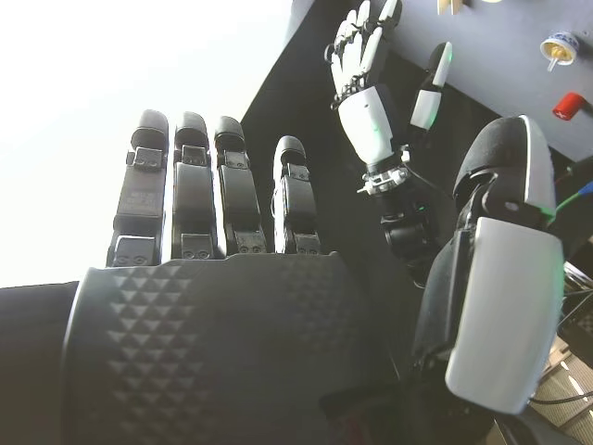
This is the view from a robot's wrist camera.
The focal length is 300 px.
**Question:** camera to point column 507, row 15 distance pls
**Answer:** 36.6 cm.

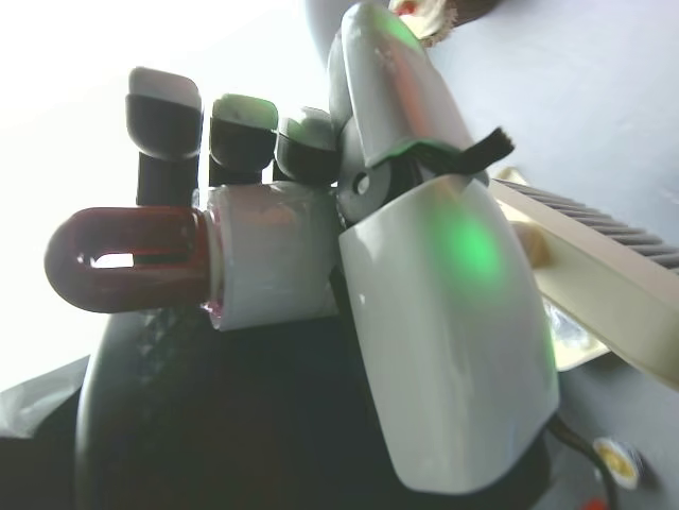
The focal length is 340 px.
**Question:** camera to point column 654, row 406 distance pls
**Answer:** 25.4 cm.

